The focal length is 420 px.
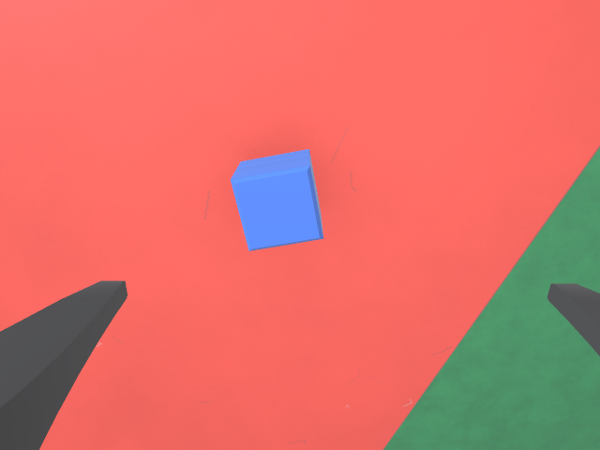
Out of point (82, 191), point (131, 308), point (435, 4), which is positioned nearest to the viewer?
point (435, 4)

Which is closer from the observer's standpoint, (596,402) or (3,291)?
(3,291)

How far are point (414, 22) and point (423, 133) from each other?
3.9 cm

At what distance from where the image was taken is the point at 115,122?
158mm

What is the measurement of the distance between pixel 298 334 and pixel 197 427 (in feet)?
0.263

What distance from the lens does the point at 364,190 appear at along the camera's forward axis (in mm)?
167

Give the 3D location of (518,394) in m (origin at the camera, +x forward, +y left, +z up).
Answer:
(1.006, -0.527, -0.408)

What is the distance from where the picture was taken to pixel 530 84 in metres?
0.151

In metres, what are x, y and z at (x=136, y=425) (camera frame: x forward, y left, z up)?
(0.218, 0.085, -0.104)

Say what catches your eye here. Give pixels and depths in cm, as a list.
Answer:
- block [277, 200]: 14.1 cm

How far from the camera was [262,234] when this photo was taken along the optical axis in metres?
0.146

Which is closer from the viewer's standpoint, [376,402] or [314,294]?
[314,294]

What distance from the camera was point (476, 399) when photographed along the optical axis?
1014 mm

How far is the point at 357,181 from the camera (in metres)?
0.166

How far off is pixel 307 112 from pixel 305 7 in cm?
3.5

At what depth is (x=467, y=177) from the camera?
0.165m

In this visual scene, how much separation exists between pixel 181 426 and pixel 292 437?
0.059m

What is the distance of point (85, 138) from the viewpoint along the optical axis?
160mm
